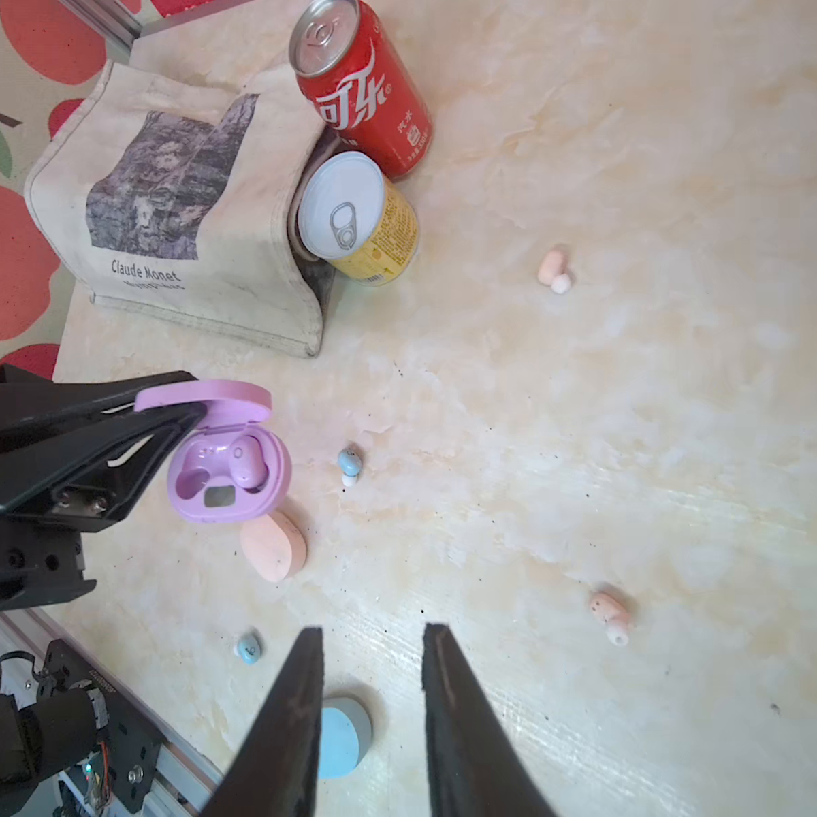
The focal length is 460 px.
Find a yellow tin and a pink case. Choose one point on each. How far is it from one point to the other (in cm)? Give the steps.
Yellow tin: at (359, 219), depth ≈ 32.8 cm
Pink case: at (274, 546), depth ≈ 36.8 cm
Offset across the image ≈ 24.1 cm
Depth offset = 36.8 - 32.8 = 4.0 cm
Distance = √(offset across the image² + depth offset²) = √(24.1² + 4.0²) = 24.4 cm
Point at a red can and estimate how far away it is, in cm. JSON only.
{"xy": [365, 93], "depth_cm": 30.0}
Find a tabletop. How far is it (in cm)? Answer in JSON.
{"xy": [702, 423], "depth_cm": 26.3}
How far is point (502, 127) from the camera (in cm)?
35.0
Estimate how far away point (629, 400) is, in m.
0.282
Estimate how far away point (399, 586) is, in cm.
33.7
